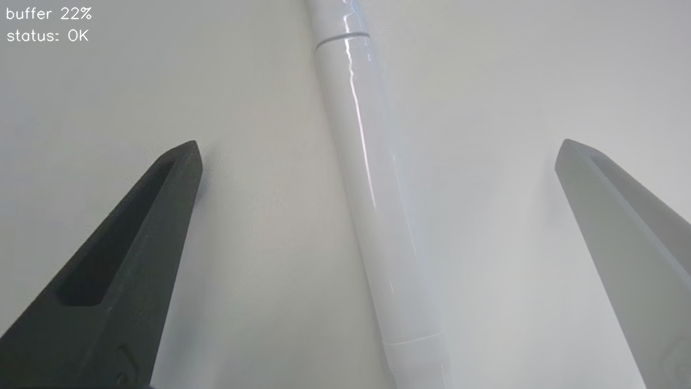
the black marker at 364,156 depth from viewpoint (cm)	12
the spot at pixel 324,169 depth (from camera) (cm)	13
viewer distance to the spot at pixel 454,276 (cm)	13
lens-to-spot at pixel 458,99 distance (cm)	14
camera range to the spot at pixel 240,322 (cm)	13
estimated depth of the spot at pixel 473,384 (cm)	13
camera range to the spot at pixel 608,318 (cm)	13
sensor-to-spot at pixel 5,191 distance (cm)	13
